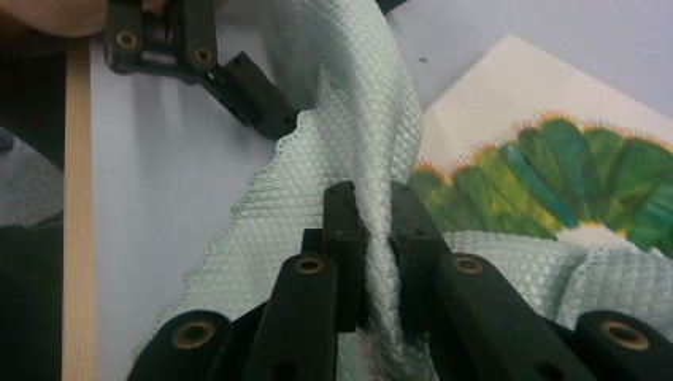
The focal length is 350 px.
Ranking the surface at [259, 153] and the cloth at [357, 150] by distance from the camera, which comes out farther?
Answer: The surface at [259, 153]
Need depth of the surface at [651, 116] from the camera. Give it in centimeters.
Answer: 13.5 centimeters
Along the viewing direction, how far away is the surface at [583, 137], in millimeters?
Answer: 130 millimeters
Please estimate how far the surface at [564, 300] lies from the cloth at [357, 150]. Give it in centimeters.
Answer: 6.2 centimeters
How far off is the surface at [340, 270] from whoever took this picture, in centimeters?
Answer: 7.5 centimeters
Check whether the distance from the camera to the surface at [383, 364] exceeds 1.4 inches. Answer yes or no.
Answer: Yes
